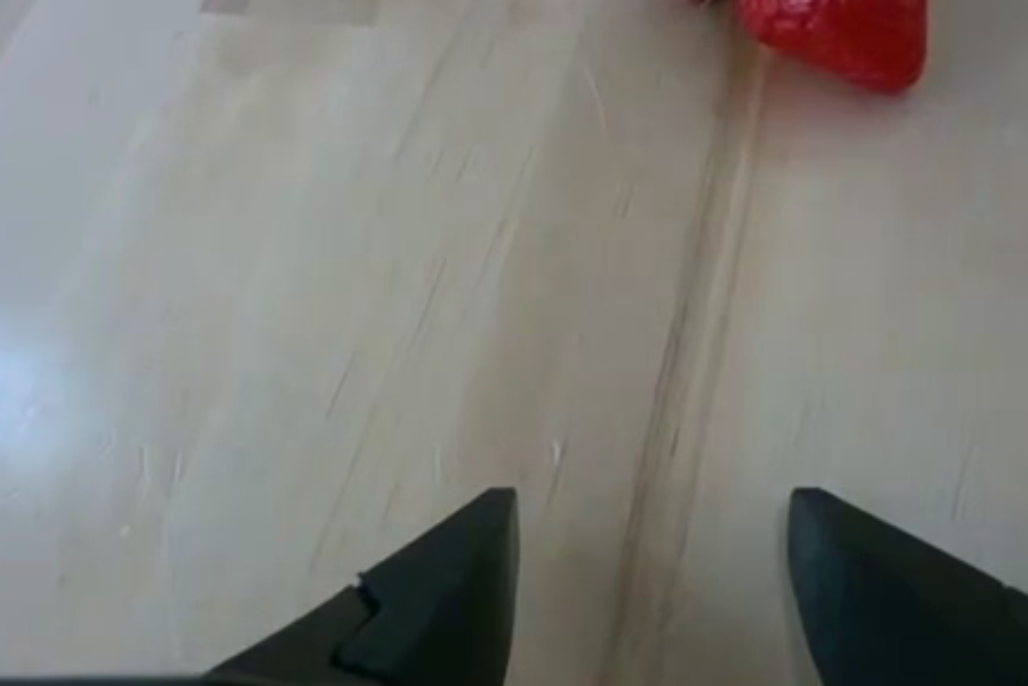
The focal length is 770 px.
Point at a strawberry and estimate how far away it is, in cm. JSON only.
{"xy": [840, 15], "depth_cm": 11.9}
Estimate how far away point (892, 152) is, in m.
0.131
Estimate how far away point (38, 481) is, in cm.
13.2
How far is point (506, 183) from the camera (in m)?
0.140
